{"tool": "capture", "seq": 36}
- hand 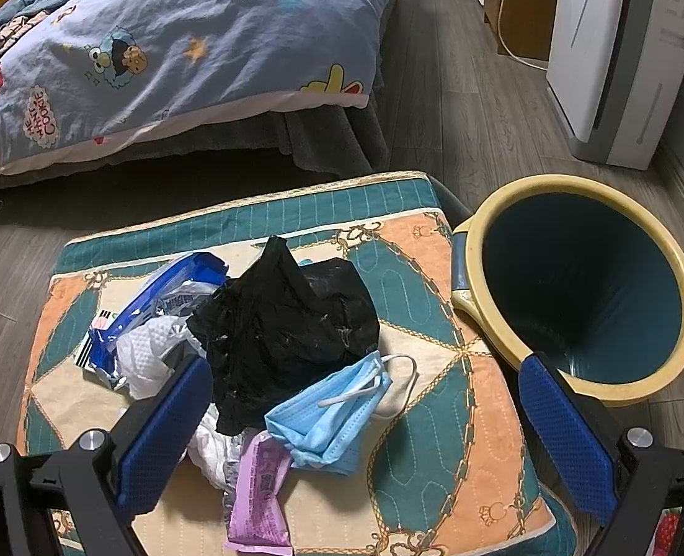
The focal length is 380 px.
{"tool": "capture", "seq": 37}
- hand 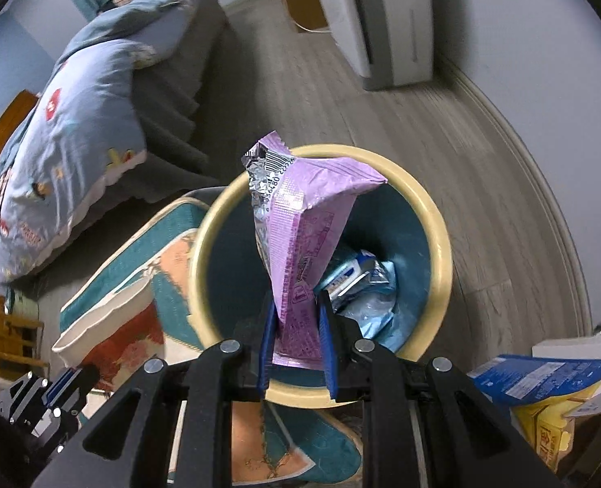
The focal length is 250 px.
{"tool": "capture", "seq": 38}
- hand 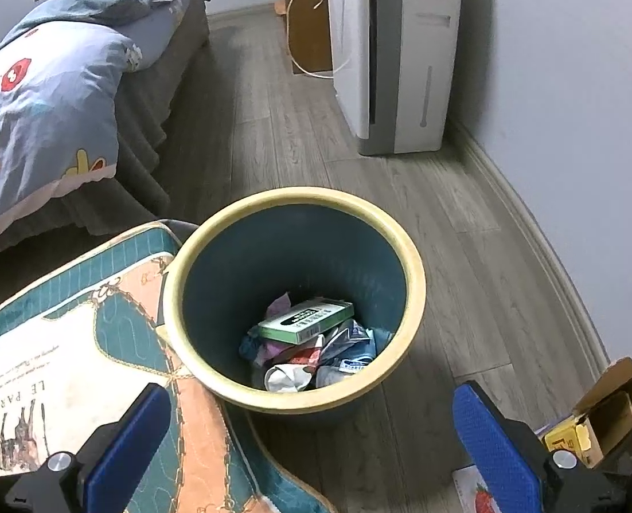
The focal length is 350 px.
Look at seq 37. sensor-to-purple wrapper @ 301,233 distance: 9 centimeters
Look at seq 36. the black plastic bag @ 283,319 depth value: 26 centimeters
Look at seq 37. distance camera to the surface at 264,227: 10 centimeters
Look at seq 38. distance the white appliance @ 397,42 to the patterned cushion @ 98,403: 82 centimeters
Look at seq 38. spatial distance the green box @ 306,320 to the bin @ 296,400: 19 centimeters
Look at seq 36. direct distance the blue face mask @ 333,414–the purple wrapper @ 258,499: 9 centimeters
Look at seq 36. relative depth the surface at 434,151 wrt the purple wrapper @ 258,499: 59 centimeters
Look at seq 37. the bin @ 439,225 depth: 19 centimeters
